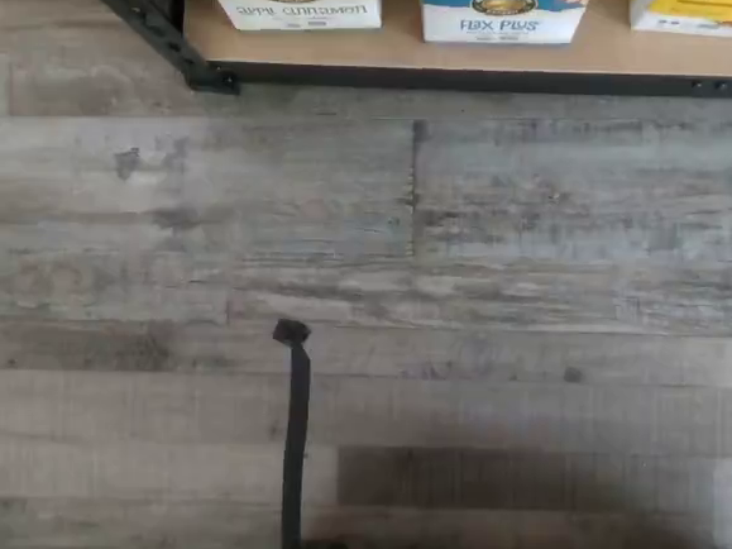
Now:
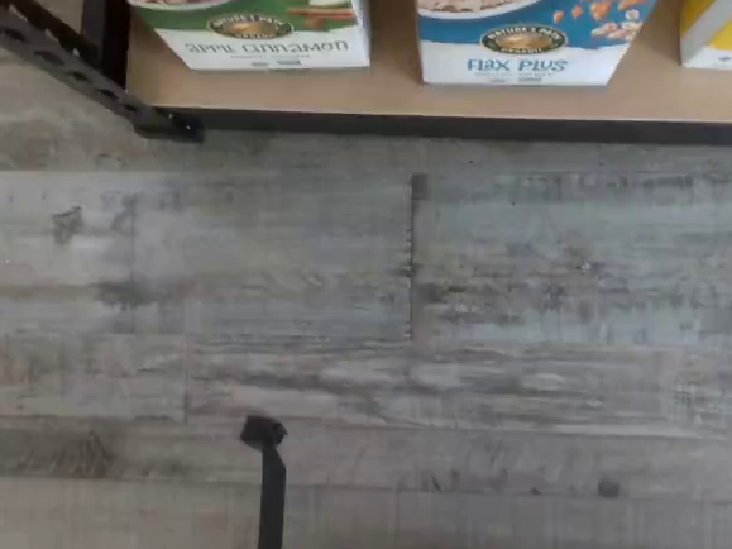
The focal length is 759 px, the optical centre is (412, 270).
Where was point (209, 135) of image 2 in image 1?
[244, 88]
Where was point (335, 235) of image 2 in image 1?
[350, 171]
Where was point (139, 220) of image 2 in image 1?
[187, 159]
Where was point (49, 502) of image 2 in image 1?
[114, 391]
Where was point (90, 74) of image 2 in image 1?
[166, 28]
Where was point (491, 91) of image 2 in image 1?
[478, 48]
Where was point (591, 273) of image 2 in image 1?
[559, 202]
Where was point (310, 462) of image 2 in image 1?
[330, 356]
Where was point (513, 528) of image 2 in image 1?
[496, 407]
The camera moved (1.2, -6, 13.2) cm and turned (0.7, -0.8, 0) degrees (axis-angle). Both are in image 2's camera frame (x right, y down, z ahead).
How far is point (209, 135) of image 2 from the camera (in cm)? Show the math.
In image 1: (244, 88)
Lens distortion: small
Corrected for the turn = (244, 88) rotated by (-0.7, 0.8, 0) degrees = (256, 98)
Disparity in x = 256 − 209 = 47 px
Pixels from centre = 256 − 412 = -156 px
Depth = (focal length × move right − pixels from centre × move ahead) ÷ disparity = (759 × 1.2 − (-156) × 13.2) ÷ 47 = (910.8 − (-2059.2)) ÷ 47 = 2970 ÷ 47 = 63.2 cm
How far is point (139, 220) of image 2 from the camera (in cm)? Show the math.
In image 1: (187, 159)
Lens distortion: small
Corrected for the turn = (187, 159) rotated by (-0.7, 0.8, 0) degrees = (199, 169)
Disparity in x = 199 − 139 = 60 px
Pixels from centre = 199 − 412 = -213 px
Depth = (focal length × move right − pixels from centre × move ahead) ÷ disparity = (759 × 1.2 − (-213) × 13.2) ÷ 60 = (910.8 − (-2811.6)) ÷ 60 = 3722.4 ÷ 60 = 62.0 cm
